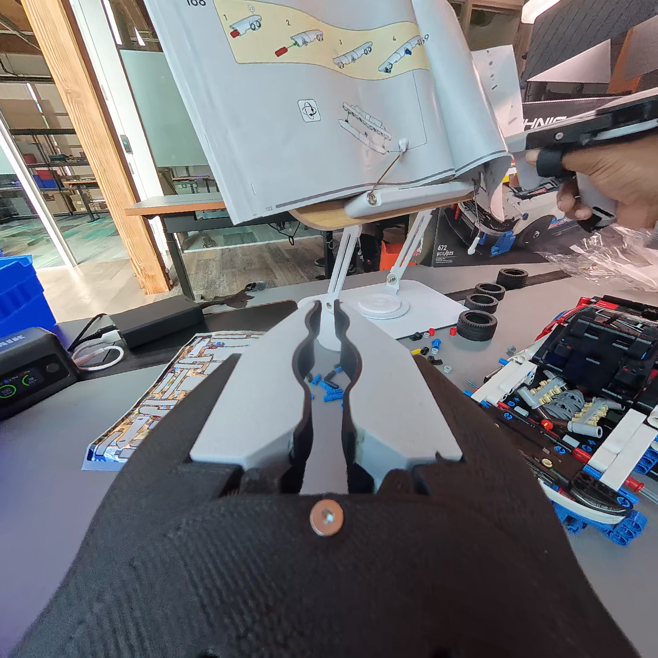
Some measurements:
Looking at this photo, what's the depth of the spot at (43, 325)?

around 39.5cm

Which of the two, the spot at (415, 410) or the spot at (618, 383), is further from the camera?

the spot at (618, 383)

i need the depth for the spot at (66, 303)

around 220.9cm

